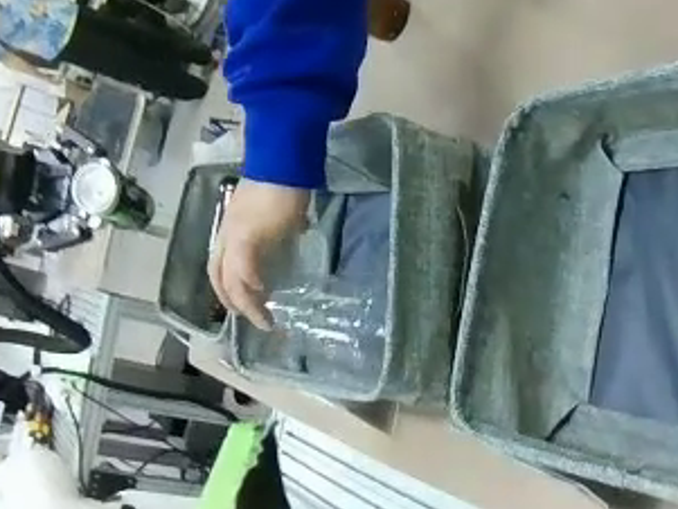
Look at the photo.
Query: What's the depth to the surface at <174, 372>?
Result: About 2924 millimetres.
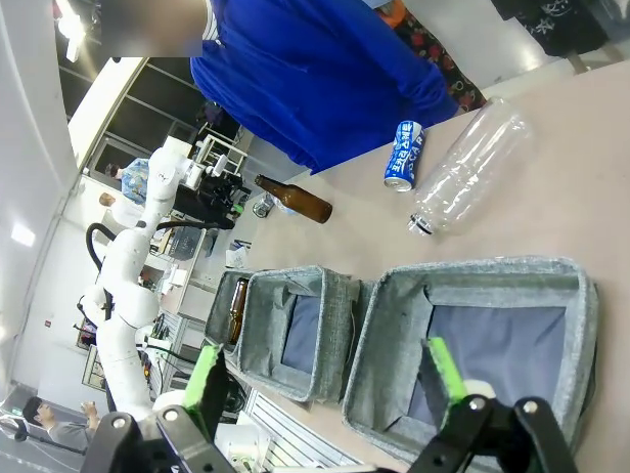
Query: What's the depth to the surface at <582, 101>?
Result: About 385 millimetres.
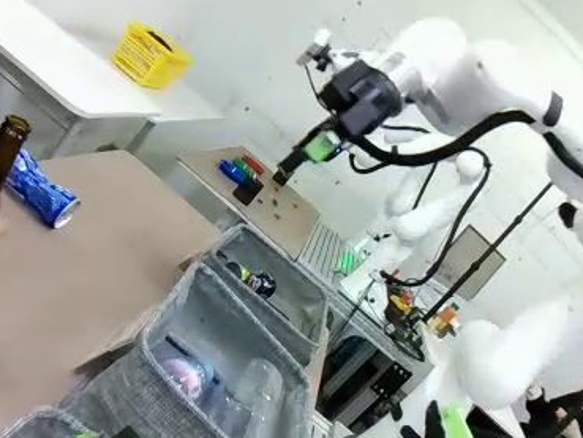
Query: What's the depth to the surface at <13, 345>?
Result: About 502 millimetres.
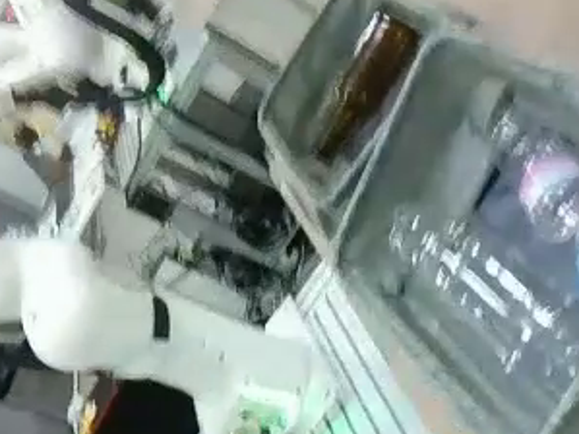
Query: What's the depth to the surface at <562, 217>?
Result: About 459 millimetres.
